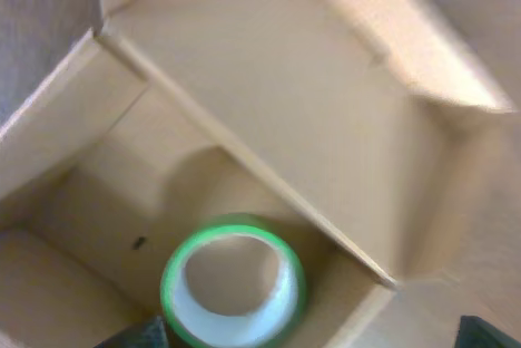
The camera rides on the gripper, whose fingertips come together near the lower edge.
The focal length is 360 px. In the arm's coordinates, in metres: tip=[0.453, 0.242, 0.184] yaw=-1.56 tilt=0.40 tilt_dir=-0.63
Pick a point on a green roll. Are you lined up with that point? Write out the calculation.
Green roll: pixel (236, 336)
Spot straight below the gripper: (258, 227)
Error right in the picture ~ -0.017 m
Error up in the picture ~ -0.078 m
Picture right, in the arm's axes = (cos(yaw), sin(yaw)) = (cos(-1.56), sin(-1.56)) = (0.011, -1.000)
Picture up, in the arm's axes = (-sin(yaw), cos(yaw)) = (1.000, 0.011)
Move = error right * picture right + error up * picture up = -0.017 * (0.011, -1.000) + (-0.078) * (1.000, 0.011) = (-0.078, 0.016) m
New position = tip + move = (0.453, 0.242) + (-0.078, 0.016) = (0.375, 0.258) m
Length of the move = sqrt((-0.078)**2 + 0.016**2) = 0.080 m
Lined up (within 0.02 m)? 0.080 >= 0.02, so no
